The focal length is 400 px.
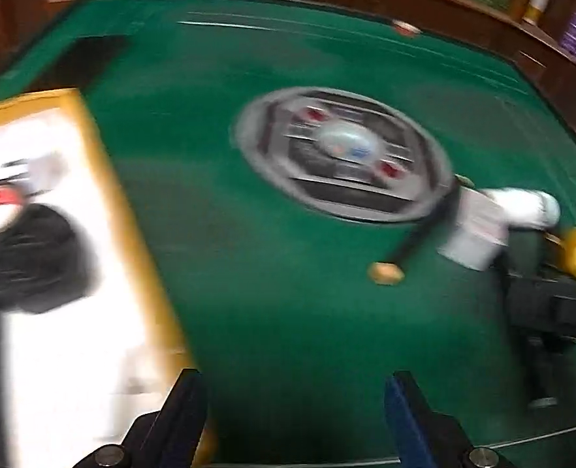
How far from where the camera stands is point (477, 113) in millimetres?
451

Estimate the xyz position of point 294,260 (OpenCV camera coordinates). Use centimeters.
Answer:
(0.4, 1.7, 24.8)

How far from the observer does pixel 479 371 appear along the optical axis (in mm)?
216

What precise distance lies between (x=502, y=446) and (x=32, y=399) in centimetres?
25.9

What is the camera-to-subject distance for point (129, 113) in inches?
12.76

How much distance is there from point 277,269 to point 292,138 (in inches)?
5.40

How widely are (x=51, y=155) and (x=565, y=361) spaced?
38.9 cm

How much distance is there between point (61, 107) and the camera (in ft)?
0.881

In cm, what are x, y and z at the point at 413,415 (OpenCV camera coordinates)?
(3.1, 4.5, 8.9)

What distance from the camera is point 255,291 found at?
228mm

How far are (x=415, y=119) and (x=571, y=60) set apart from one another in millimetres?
1236

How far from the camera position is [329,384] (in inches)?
7.80

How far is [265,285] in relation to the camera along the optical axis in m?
0.233

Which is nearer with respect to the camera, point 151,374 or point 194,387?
point 194,387

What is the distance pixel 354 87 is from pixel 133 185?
0.267 meters

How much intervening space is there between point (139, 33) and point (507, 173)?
46.5 centimetres

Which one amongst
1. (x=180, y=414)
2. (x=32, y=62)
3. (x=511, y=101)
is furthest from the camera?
(x=511, y=101)

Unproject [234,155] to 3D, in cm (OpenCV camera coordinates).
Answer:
(-4.1, -6.1, 30.4)

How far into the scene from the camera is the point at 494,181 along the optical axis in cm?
35.4

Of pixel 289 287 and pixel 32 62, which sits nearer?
pixel 289 287

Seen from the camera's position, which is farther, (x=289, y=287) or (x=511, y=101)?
(x=511, y=101)

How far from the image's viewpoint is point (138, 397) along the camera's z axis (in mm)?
173

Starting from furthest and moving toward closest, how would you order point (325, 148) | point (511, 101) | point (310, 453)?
1. point (511, 101)
2. point (325, 148)
3. point (310, 453)
